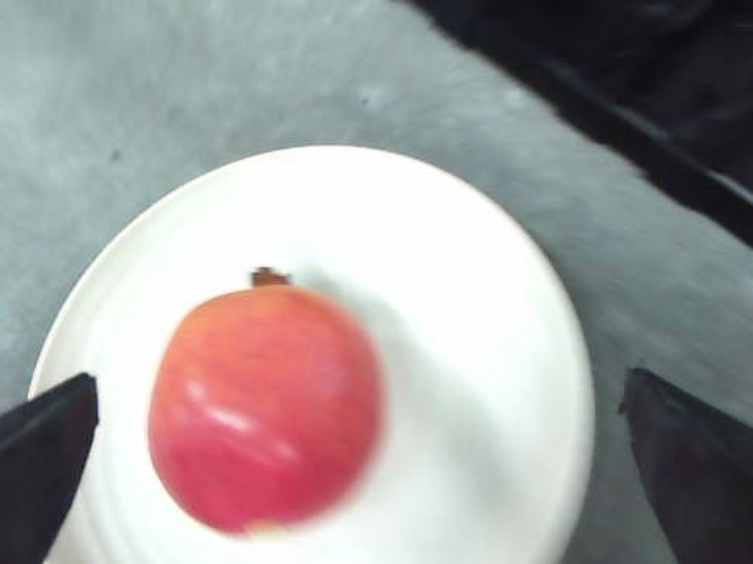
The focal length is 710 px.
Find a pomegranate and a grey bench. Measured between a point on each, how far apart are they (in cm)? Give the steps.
Pomegranate: at (268, 407), depth ~ 20.6 cm
Grey bench: at (33, 85), depth ~ 36.8 cm
Gap in the image plane ~ 18.9 cm
Depth gap = 36.8 - 20.6 = 16.2 cm
Straight-line distance = sqrt(gap in the image plane**2 + depth gap**2) = sqrt(18.9**2 + 16.2**2) = 24.9 cm
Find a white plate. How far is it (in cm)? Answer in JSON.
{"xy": [503, 322], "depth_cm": 25.8}
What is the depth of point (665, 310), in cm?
26.6
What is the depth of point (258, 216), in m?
0.305
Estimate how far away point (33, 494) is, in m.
0.091
